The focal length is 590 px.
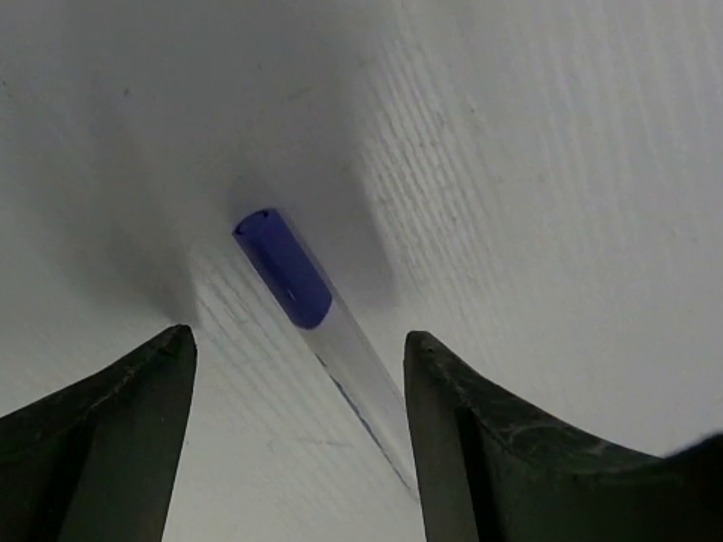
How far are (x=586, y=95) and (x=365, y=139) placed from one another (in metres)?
0.053

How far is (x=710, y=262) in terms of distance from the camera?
0.173 metres

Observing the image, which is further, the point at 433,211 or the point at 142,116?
the point at 433,211

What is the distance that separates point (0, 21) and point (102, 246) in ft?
0.170

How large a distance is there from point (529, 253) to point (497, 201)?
1.9cm

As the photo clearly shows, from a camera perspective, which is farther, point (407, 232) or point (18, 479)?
point (407, 232)

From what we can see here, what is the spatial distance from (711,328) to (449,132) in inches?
4.33

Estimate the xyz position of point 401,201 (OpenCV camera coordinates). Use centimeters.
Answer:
(1.0, -1.7, 14.6)

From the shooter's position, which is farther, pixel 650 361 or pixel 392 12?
pixel 650 361

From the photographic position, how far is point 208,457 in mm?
178

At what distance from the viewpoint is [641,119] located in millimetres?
146

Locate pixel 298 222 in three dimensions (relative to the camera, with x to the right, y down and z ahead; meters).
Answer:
(-0.015, -0.012, 0.143)

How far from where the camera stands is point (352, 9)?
0.122m

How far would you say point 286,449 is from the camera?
18.1cm

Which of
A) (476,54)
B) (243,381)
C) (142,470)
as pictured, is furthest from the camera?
(243,381)

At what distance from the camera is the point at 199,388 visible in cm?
16.4

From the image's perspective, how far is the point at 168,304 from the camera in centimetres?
14.8

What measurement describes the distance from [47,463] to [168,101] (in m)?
0.082

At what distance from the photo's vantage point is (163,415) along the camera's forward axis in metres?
0.120

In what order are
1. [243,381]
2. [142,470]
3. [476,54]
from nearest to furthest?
[142,470] < [476,54] < [243,381]

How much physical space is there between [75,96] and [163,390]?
6.5 centimetres

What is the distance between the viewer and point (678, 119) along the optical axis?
0.485 feet

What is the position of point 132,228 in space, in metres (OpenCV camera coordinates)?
(-0.055, -0.010, 0.136)
